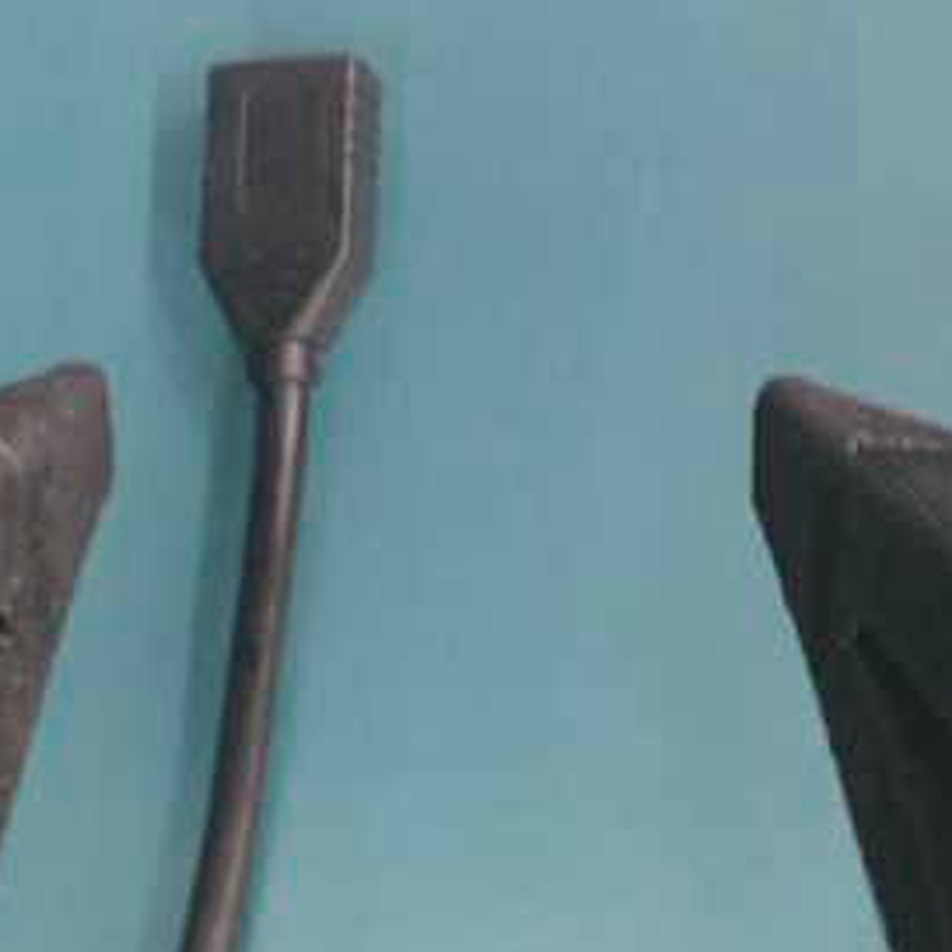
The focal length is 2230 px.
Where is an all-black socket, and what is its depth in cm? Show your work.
Position in the image: (295, 190)
Edges: (253, 890), (295, 58)
Span in the image = sqrt((295 - 253)**2 + (890 - 58)**2) = 833 px
True span ~ 8.7 cm
Depth = focal length * true span / span in the image = 2230 * 8.7 / 833 = 23.3 cm
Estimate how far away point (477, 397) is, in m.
0.237
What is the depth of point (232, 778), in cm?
22.7
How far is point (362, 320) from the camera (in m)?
0.240
